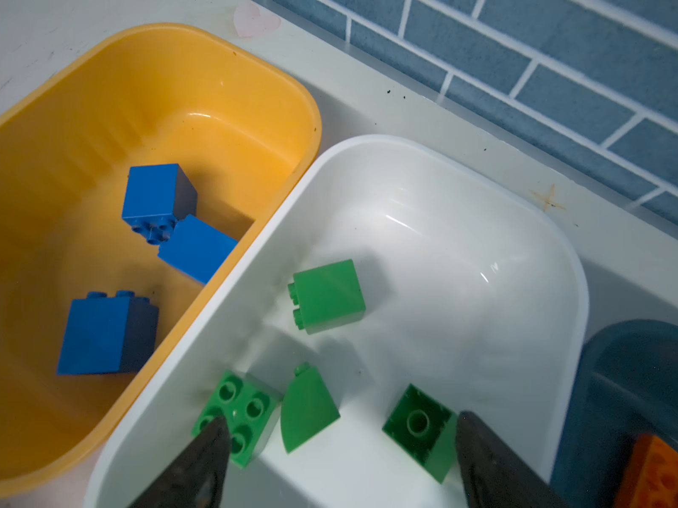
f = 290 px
Can you tell me which is farther away, the spot at pixel (x=379, y=20) or the white container at (x=433, y=229)?
The spot at pixel (x=379, y=20).

In terms of distance to the camera, which is greater: the spot at pixel (x=554, y=319) or the spot at pixel (x=432, y=32)?
The spot at pixel (x=432, y=32).

How far does the spot at pixel (x=439, y=336) lie from the point of view of this shot?
197 millimetres.

The spot at pixel (x=37, y=433) is how far from the camera?
142 millimetres.

